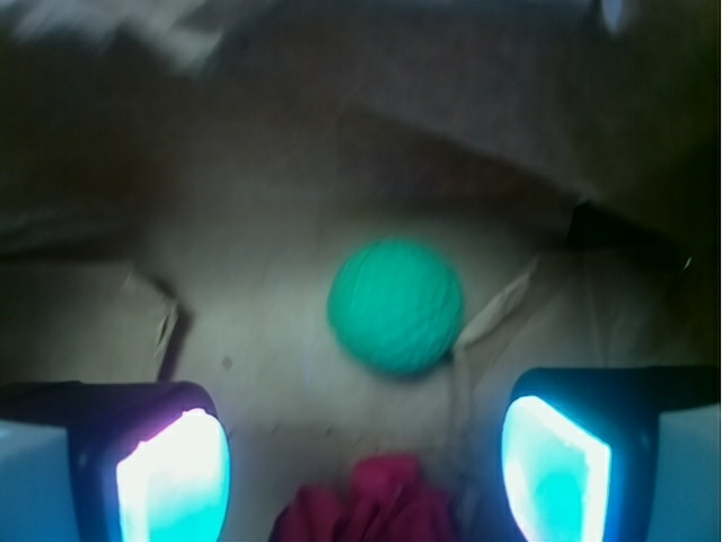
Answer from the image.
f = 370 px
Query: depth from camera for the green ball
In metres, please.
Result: 0.101
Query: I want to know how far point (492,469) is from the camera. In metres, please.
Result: 0.119
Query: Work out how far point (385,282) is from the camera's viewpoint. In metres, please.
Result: 0.103
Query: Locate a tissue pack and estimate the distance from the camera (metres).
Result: can't see any tissue pack
